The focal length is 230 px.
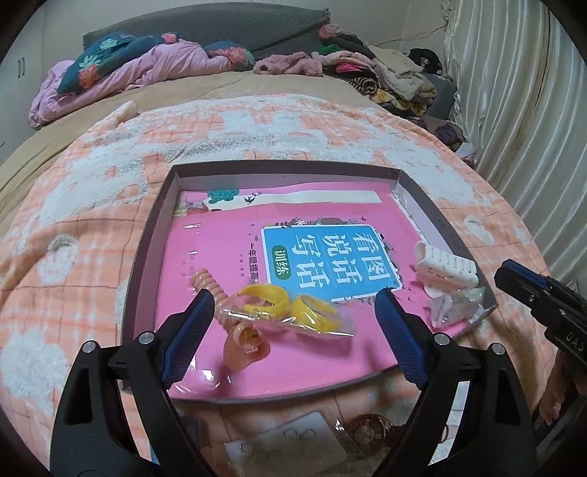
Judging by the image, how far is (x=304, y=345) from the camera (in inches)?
5.85

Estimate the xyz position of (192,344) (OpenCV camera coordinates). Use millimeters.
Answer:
(-42, 46, 79)

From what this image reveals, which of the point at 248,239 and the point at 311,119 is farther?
the point at 311,119

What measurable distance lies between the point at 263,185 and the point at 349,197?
108 mm

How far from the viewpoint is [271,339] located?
14.9 centimetres

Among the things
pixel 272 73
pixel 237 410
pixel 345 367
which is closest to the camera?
pixel 237 410

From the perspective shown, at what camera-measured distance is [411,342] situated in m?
0.07

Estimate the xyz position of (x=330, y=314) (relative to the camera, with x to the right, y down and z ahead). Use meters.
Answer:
(0.024, 0.052, 0.137)

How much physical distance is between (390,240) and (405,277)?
4.9 cm

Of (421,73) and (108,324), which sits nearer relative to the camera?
(108,324)

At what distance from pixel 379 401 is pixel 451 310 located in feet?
0.32

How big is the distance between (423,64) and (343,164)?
2031 millimetres

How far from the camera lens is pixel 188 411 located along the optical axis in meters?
0.10

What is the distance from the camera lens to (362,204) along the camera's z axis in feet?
0.91

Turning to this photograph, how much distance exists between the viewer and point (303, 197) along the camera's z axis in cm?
26.6

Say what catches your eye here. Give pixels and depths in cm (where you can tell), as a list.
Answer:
- pale curtain (521, 95)
- pink booklet (228, 250): 19.7 cm
- shallow box lid (147, 250): 15.3 cm
- peach spiral hair tie (220, 294)

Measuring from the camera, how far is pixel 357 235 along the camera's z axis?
230 millimetres

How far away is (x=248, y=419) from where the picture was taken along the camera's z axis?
0.351 feet
